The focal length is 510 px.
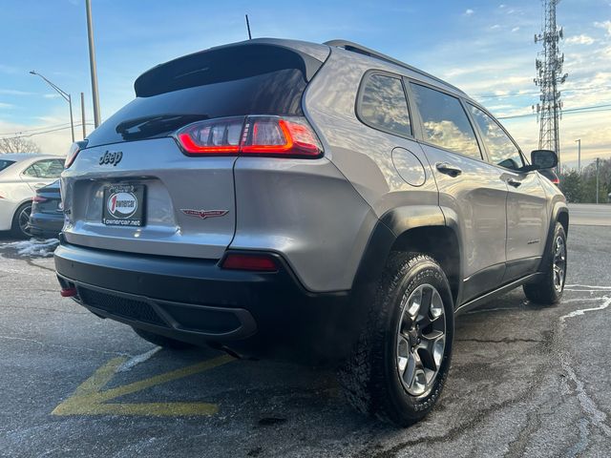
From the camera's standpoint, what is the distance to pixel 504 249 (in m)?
3.66

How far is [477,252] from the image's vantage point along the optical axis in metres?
3.25

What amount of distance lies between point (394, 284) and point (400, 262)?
0.13 m

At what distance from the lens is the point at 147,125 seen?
2.47 meters

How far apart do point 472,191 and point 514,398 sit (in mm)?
1228

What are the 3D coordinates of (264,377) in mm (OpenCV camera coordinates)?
(-251, 919, 3174)

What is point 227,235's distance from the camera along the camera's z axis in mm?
2053

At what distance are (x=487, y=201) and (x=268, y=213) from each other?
1.93m

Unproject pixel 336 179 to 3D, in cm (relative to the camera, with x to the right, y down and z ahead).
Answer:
(13, -21, 215)

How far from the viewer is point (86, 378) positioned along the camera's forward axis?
3209mm

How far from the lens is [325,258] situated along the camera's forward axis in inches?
82.4

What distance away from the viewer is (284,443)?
238 cm

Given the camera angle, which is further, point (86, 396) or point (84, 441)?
point (86, 396)

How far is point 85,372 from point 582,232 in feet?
38.6

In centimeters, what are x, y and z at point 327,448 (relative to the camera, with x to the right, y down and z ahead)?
(10, 99, 231)

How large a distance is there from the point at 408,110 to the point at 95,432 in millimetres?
2354

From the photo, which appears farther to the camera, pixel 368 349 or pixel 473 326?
pixel 473 326

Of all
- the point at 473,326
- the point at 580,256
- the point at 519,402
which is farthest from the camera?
the point at 580,256

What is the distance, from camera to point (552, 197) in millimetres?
4707

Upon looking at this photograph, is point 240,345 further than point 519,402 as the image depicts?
No

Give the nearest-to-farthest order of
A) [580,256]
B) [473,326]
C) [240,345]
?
1. [240,345]
2. [473,326]
3. [580,256]

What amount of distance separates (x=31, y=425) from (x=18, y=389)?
54cm

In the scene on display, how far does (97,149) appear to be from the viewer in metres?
2.67
